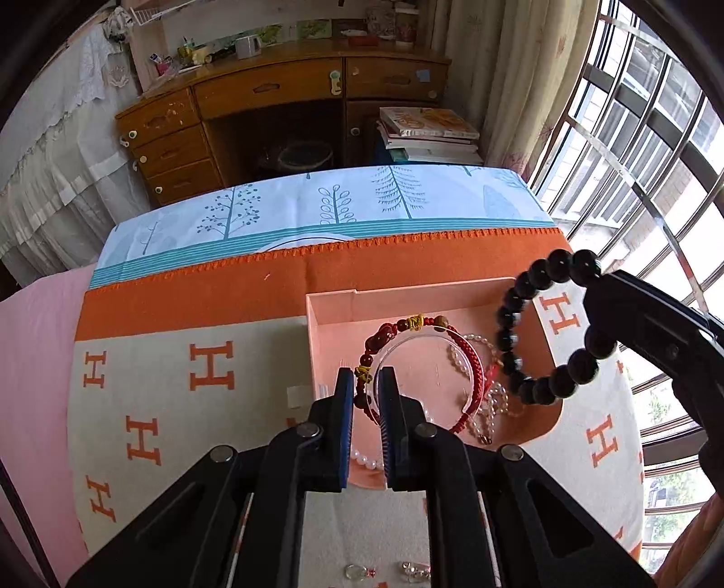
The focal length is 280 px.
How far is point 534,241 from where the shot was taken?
0.942ft

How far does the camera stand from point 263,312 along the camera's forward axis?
0.784 ft

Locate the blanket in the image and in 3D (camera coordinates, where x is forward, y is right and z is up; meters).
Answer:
[180,385], at (0.204, -0.160, -0.070)

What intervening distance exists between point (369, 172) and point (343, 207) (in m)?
0.080

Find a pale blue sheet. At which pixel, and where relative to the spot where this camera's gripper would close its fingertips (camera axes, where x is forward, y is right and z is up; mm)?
[316,203], offset (177, -51, 155)

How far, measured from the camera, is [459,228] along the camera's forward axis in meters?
0.292

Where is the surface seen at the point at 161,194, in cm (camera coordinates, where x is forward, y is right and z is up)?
(88.5, -83.9, 47.7)

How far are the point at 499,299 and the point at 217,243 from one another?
0.300m

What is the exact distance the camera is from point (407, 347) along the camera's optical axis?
8.81 inches

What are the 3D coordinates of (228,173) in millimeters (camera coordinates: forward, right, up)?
(948, -538, 546)

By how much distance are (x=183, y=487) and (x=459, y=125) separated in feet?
2.868

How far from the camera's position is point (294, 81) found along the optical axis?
63.8cm

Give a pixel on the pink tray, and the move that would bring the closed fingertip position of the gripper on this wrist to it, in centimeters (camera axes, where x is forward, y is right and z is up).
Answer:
(407, 296), offset (7.8, 3.6, 4.2)

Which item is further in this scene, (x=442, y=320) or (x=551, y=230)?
(x=551, y=230)

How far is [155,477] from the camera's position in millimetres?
161

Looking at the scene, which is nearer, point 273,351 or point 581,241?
point 273,351

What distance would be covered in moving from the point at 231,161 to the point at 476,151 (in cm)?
92.8

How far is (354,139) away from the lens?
0.867m

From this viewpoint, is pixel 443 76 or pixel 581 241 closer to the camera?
pixel 443 76

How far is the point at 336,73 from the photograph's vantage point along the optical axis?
24.88 inches

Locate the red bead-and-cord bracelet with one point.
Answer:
[470,362]
